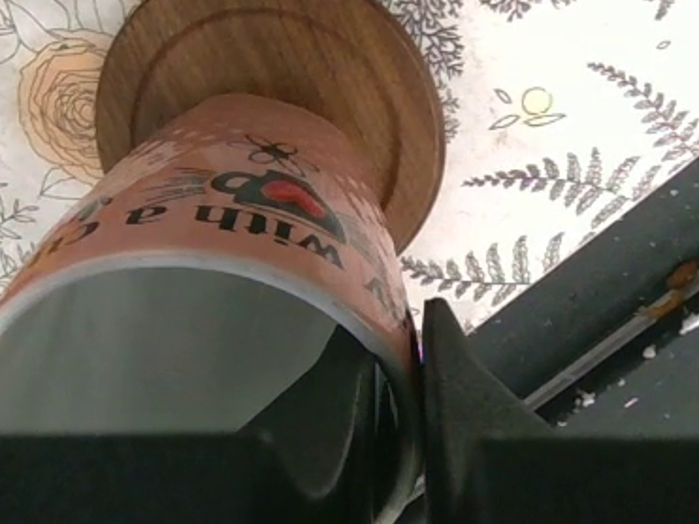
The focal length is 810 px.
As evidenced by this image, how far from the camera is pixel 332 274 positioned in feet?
0.38

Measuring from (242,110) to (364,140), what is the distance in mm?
36

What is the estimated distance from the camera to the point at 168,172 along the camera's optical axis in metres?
0.13

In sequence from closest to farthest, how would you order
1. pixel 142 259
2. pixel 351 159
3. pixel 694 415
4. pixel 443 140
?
pixel 142 259 < pixel 351 159 < pixel 443 140 < pixel 694 415

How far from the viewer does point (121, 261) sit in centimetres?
11.1

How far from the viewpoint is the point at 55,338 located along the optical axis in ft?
0.46

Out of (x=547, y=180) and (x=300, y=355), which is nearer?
(x=300, y=355)

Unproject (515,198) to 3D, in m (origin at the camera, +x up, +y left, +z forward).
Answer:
(0.017, -0.044, 0.210)

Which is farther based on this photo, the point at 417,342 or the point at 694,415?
the point at 694,415

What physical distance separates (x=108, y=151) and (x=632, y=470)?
0.20 m

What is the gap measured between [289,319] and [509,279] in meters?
0.08

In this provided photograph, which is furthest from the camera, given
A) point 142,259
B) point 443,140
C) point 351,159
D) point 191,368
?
point 443,140

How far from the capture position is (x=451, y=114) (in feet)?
0.67

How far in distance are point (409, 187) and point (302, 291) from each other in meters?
0.10

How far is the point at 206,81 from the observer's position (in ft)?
0.67

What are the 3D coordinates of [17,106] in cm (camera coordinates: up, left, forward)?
(4.2, 8.8, 22.0)

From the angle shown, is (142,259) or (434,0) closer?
(142,259)

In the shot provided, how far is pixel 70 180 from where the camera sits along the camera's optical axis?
22.6 centimetres

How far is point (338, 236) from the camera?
12.8cm

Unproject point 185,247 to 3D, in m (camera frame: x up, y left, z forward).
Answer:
(0.002, 0.022, 0.110)

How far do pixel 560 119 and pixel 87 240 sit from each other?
12.7cm

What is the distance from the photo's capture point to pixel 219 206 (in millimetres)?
122

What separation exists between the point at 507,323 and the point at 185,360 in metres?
0.10
